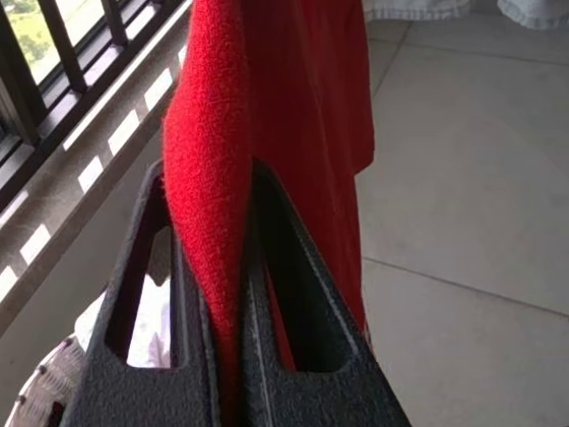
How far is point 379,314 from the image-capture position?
3.743 feet

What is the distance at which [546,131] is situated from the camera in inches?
54.97

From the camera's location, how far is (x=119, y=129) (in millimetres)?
1071

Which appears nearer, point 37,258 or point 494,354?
point 37,258

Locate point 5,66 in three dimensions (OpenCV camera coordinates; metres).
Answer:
(-0.396, -0.210, 0.882)

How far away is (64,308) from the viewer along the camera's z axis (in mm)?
1009

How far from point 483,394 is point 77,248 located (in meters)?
0.64

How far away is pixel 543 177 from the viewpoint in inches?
51.90

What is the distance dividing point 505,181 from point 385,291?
1.101ft

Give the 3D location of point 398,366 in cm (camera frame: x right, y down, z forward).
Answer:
(16.8, 23.5, 107.7)

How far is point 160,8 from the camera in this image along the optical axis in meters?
1.20

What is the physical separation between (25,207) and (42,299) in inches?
5.66

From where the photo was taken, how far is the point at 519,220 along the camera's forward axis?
1.25 m

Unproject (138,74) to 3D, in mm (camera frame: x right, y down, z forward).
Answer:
(-263, -250, 1159)

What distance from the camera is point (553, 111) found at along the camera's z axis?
1435mm

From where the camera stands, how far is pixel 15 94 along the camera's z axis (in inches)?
36.14

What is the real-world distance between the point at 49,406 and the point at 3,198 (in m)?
0.33

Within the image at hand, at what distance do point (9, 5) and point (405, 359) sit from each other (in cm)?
81.0

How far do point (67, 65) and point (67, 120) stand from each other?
8.7 cm
